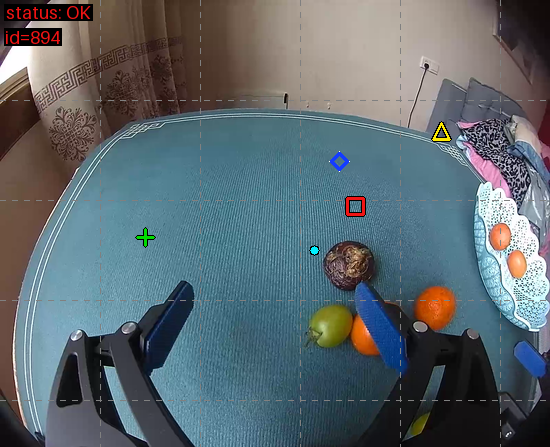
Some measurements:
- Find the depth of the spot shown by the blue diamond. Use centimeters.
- 25.5 cm
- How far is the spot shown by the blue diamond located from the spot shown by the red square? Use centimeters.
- 7.8 cm
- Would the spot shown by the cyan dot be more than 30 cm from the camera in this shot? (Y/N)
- N
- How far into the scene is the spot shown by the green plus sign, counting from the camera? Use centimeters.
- 17.1 cm
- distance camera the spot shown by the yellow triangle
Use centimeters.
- 104.8 cm
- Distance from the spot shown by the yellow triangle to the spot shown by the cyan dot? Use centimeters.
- 163.0 cm
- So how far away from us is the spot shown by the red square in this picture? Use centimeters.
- 20.8 cm
